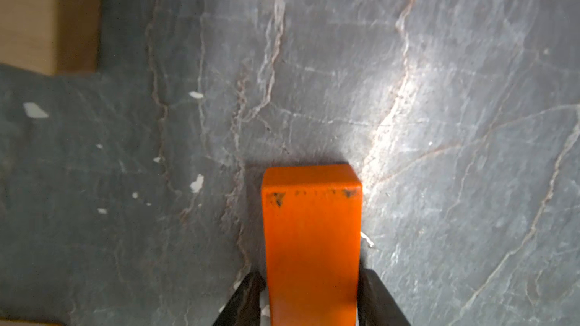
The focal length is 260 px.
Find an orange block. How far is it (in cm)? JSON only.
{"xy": [312, 198], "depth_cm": 7.1}
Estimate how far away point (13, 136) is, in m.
0.07
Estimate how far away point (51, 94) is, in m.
0.07
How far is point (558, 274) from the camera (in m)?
0.11
